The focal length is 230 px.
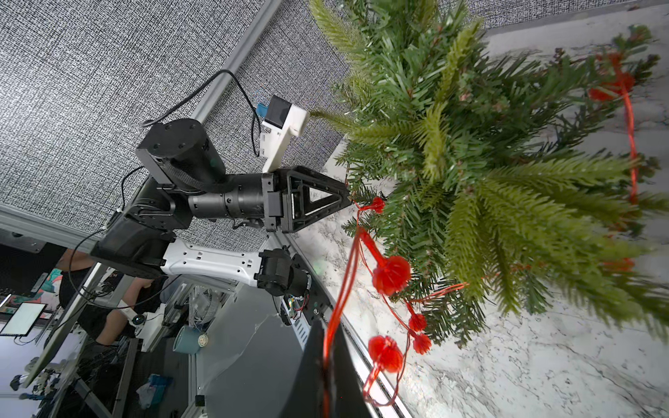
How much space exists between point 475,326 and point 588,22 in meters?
0.58

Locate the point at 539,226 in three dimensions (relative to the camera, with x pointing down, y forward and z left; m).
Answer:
(0.012, 0.129, -0.118)

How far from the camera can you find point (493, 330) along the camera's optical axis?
1.090 feet

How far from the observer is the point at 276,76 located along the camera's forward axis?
72.4cm

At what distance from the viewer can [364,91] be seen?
8.92 inches

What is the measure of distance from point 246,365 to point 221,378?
0.12 m

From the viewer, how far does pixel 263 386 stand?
57.4cm

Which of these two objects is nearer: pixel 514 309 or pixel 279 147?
pixel 514 309

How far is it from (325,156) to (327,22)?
69.0cm

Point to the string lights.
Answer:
(392, 275)

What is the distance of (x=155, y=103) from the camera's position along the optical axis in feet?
2.03

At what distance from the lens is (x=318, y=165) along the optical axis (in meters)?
0.89

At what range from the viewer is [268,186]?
0.26 m

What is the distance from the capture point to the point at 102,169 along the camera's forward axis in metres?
0.62

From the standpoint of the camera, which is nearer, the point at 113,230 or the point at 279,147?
the point at 279,147

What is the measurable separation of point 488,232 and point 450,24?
0.439ft

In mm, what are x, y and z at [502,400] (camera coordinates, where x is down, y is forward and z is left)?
(233, 296, -224)

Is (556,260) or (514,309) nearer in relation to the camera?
(556,260)
